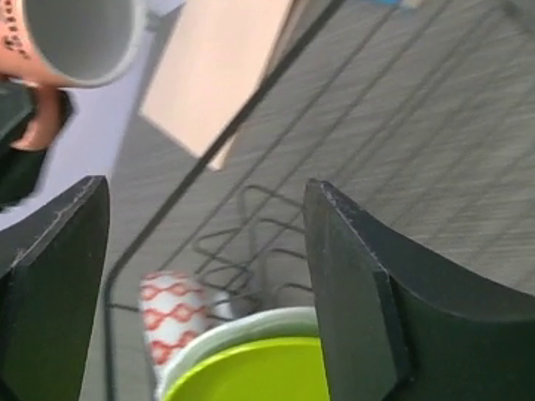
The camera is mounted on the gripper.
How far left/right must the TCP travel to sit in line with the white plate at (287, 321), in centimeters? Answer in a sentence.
With respect to the gripper tips, the lateral displacement of the white plate at (287, 321) is 4.1 cm right.
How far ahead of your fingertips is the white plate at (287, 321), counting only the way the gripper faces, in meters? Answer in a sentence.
Along where the gripper points, the separation between its tips and the white plate at (287, 321) is 0.033 m.
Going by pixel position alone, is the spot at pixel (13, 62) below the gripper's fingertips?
No.
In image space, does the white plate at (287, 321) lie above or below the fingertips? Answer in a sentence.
The white plate at (287, 321) appears below the fingertips in the 2D image.
